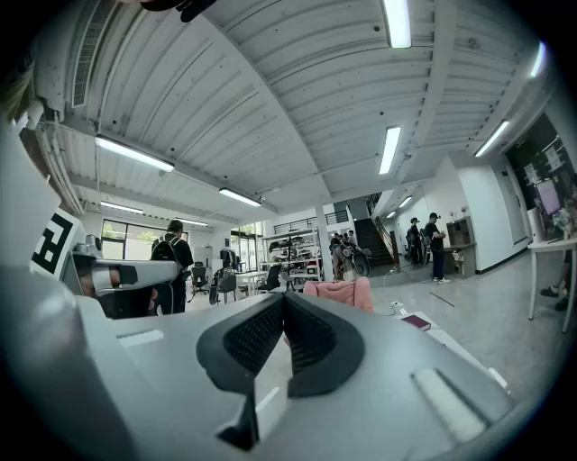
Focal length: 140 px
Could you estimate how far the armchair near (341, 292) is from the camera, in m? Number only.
1.18
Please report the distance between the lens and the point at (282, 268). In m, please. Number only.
3.72
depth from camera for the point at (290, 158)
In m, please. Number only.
2.33
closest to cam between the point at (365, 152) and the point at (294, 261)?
point at (365, 152)
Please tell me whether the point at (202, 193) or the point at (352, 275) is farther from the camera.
point at (202, 193)
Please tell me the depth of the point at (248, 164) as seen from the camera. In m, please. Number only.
2.34
